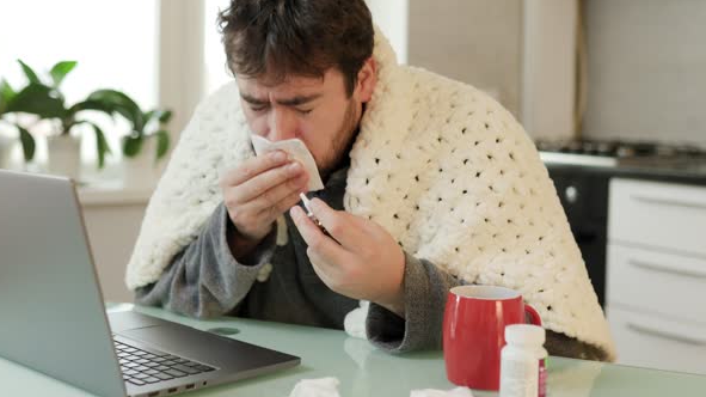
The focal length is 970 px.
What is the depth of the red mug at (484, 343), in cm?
111.0
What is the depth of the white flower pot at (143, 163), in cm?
326.4
